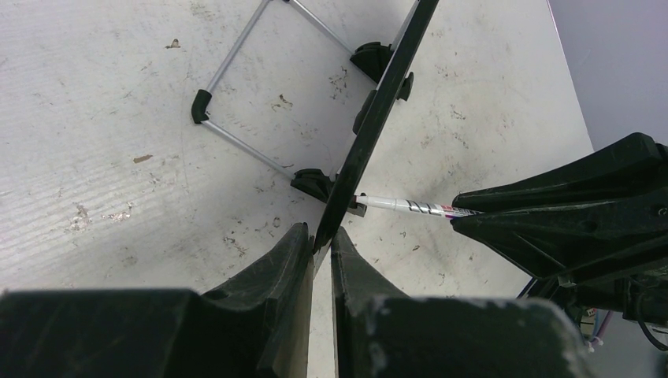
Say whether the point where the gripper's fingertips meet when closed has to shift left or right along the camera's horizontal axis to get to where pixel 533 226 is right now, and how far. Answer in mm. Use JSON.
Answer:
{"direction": "right", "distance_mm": 138}

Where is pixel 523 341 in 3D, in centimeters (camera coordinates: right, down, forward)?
(1.8, 1.4, 3.1)

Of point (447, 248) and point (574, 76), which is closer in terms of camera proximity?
point (447, 248)

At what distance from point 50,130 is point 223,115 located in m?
0.111

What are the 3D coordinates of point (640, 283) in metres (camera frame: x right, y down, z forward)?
(0.414, 0.121, 0.453)

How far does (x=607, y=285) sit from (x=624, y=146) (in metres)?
0.398

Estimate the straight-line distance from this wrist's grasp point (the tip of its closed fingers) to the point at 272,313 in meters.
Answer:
0.088

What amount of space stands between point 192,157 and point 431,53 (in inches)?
12.40

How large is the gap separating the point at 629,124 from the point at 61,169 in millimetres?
877

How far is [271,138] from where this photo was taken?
29.4 cm

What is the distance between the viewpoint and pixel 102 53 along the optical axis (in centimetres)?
23.2

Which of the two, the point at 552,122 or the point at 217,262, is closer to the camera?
the point at 217,262

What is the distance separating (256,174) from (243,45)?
4.37 inches

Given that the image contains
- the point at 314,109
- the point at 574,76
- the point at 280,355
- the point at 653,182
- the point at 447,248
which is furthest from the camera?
the point at 574,76

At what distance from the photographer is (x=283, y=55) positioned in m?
0.308

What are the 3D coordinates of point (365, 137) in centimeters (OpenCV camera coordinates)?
(1.5, -2.4, 14.7)

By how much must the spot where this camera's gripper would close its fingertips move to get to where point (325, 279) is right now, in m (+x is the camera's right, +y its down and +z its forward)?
(-0.001, 0.062, 0.162)

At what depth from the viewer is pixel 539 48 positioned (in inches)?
22.38

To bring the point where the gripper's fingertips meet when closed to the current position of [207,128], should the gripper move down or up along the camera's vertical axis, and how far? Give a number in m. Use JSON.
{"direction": "up", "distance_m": 0.067}

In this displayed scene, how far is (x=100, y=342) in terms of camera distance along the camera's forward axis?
0.031 metres

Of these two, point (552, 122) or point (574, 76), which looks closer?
point (552, 122)

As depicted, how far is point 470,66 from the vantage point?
46.0 cm

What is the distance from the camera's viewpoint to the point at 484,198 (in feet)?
0.815

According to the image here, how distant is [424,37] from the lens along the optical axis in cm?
41.5

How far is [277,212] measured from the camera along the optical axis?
0.292 metres

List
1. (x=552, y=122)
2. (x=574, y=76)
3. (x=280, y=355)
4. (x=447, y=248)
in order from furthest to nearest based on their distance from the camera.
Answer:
(x=574, y=76) > (x=552, y=122) > (x=447, y=248) > (x=280, y=355)

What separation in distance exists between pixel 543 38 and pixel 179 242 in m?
0.652
